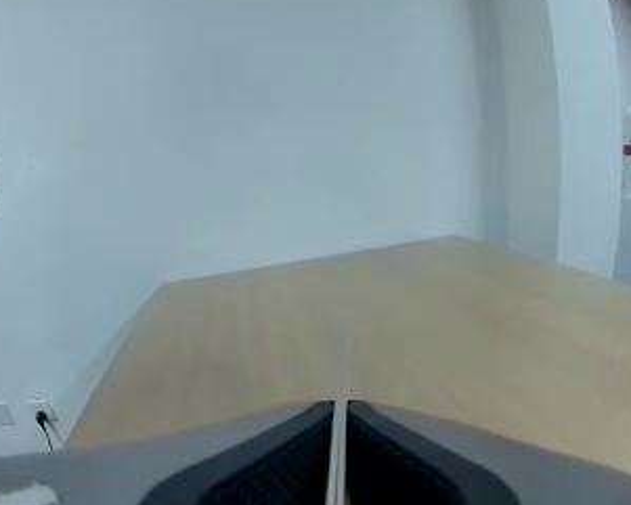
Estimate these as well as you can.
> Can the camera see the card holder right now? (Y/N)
N
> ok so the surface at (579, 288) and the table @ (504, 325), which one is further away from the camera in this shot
the surface at (579, 288)
